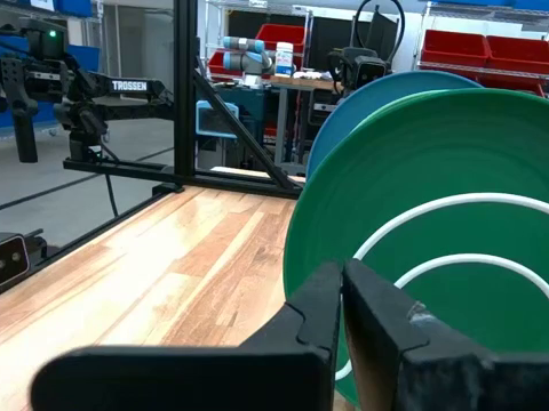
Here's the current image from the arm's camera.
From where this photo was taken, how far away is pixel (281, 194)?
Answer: Around 76.9 cm.
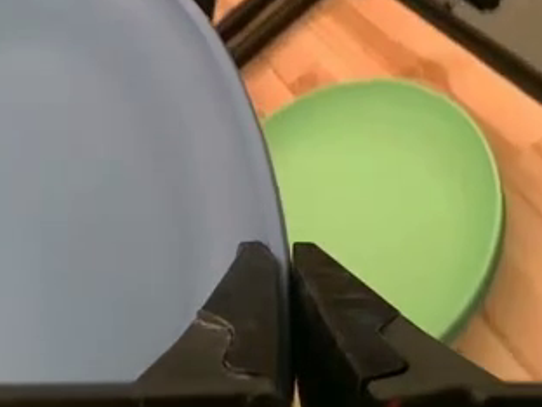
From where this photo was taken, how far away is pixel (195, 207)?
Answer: Around 13.2 cm.
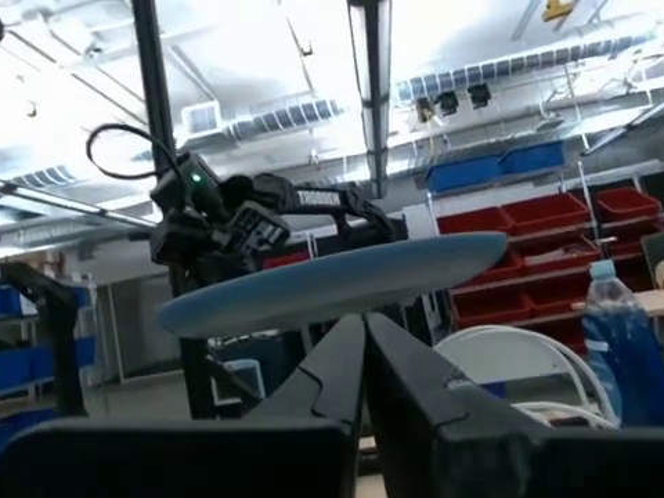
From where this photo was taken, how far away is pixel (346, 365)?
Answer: Around 7.4 cm.
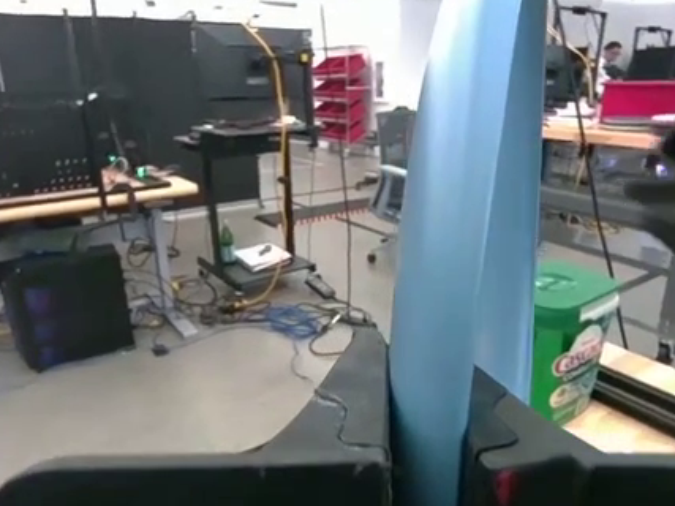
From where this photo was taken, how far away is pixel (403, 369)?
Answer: Around 7.4 cm.
